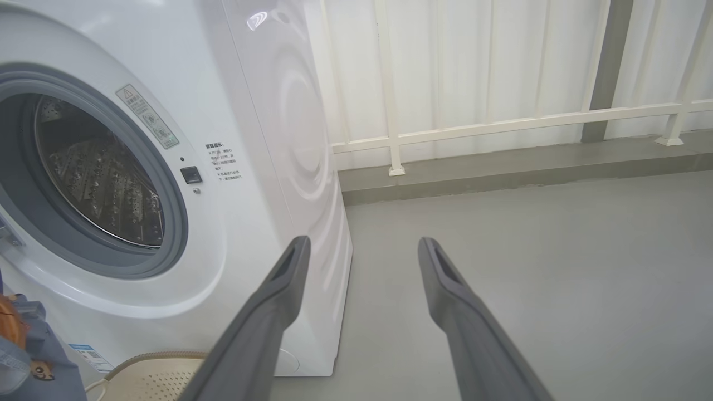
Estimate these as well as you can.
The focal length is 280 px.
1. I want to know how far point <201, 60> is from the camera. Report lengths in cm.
Roughly 27.0 centimetres.
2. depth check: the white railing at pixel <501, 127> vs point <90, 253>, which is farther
The white railing at pixel <501, 127>, I'd say.
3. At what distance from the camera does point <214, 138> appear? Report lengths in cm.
The camera is 31.1 centimetres from point <214, 138>.
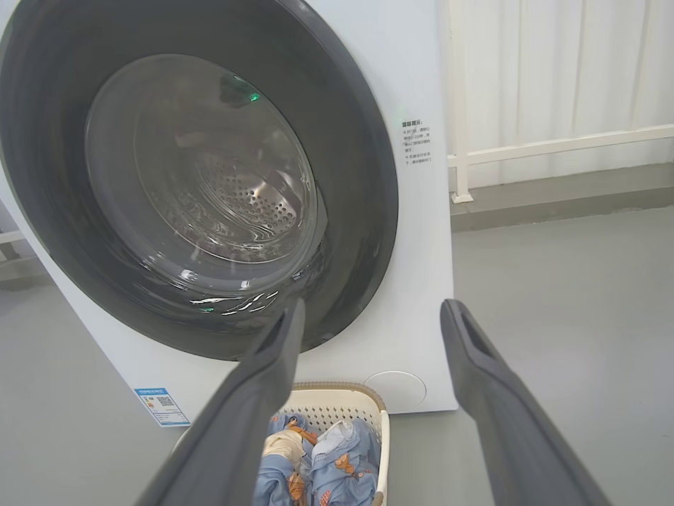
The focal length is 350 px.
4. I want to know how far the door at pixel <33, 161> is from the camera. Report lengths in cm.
Roughly 44.0 centimetres.
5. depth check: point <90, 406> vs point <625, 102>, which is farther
Point <625, 102>, I'd say.
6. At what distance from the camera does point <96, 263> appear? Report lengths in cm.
The camera is 49.7 centimetres from point <96, 263>.
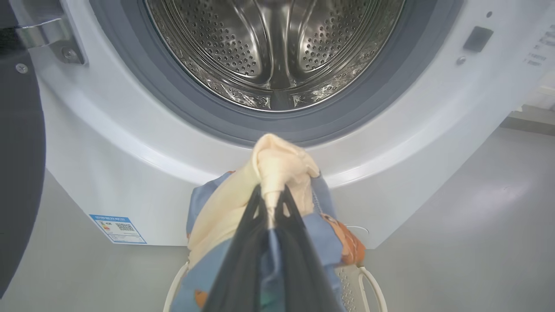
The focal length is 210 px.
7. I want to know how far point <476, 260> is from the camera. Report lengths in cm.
Roughly 55.4 centimetres.
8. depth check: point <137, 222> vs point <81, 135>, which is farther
Point <137, 222>, I'd say.
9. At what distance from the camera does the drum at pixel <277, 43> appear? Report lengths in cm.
The camera is 50.9 centimetres from the drum at pixel <277, 43>.
